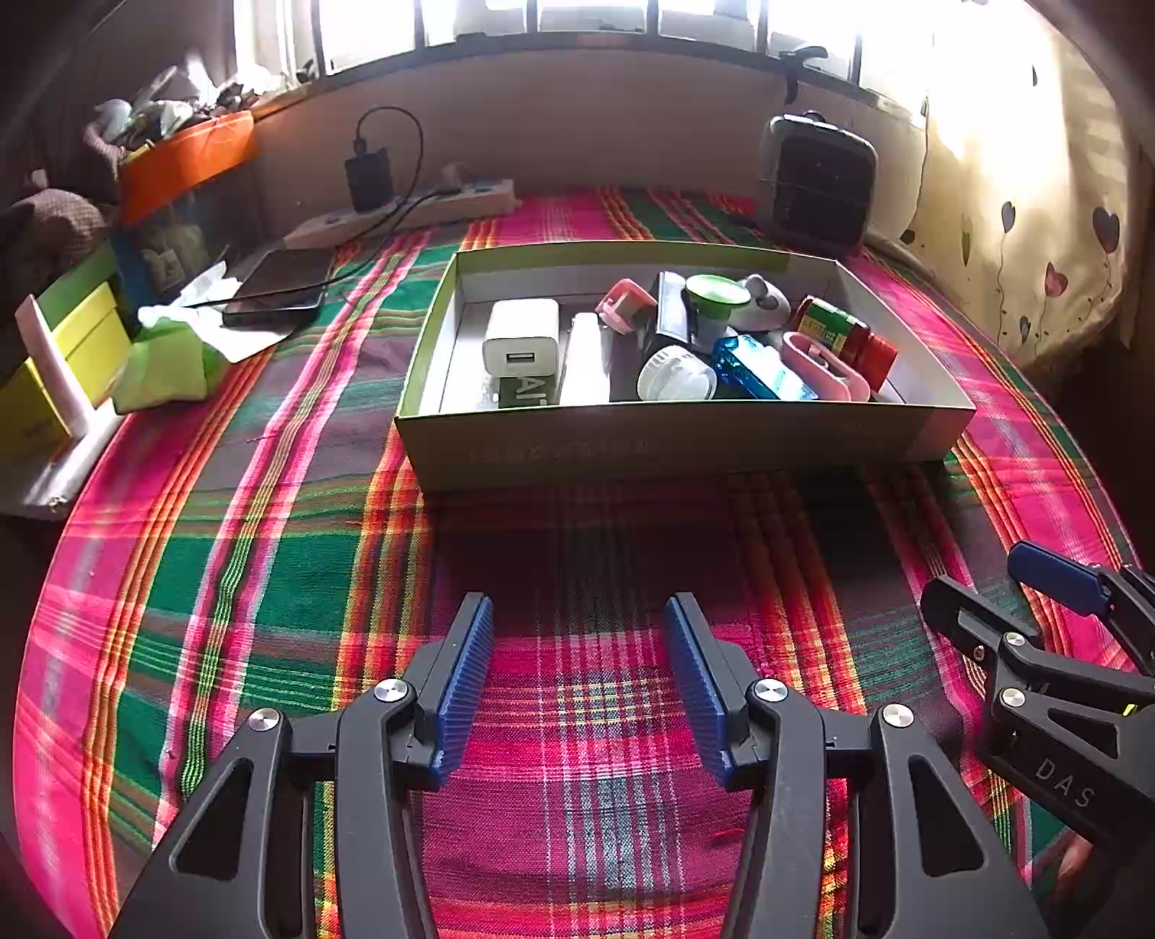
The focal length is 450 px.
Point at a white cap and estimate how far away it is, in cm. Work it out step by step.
Position in the image: (676, 373)
Opposite edges: (639, 373), (715, 373)
Span in pixels = 715 - 639 = 76 px
True span ~ 2.9 cm
Depth = focal length * true span / span in pixels = 450 * 2.9 / 76 = 17.2 cm
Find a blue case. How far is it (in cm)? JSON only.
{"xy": [759, 369], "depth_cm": 17.4}
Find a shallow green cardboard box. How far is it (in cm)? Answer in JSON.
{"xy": [686, 441], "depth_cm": 14.3}
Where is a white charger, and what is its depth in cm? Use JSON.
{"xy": [522, 338], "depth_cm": 17.9}
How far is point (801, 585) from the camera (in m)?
0.131
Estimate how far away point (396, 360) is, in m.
0.212
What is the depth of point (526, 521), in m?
0.148
